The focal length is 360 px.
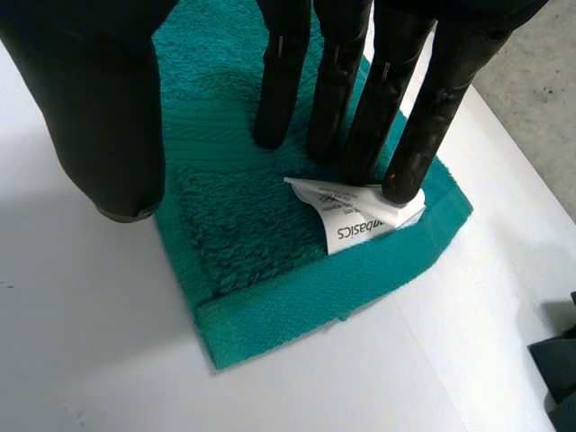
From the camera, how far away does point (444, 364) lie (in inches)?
6.78

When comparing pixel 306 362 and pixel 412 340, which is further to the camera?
pixel 412 340

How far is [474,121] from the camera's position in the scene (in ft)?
1.529

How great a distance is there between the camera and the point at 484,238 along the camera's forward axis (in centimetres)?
27.6

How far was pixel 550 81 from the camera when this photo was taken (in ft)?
1.779

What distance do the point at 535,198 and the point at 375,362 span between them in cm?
42.6

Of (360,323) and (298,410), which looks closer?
(298,410)

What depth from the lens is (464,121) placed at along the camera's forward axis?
0.429m

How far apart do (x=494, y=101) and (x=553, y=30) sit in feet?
0.392

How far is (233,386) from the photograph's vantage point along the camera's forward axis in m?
0.116

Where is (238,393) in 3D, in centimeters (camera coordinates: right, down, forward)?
(-1.5, 5.9, 11.6)

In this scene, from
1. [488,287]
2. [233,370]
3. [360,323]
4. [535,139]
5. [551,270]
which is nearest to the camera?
[233,370]

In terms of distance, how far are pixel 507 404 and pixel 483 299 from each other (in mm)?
63

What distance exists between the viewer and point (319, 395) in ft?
0.420

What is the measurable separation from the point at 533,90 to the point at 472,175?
35.1cm

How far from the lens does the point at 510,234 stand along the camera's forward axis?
12.51 inches

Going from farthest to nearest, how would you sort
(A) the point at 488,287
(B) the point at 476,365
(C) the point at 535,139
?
1. (C) the point at 535,139
2. (A) the point at 488,287
3. (B) the point at 476,365

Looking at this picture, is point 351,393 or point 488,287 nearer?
point 351,393

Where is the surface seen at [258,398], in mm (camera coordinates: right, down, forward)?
(-9, 62, 118)

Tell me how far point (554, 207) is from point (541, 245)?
0.672 ft

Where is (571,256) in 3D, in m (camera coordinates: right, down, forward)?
(0.335, 0.051, 0.409)

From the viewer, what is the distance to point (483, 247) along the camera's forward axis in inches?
10.52

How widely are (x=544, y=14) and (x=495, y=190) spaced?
1.232ft
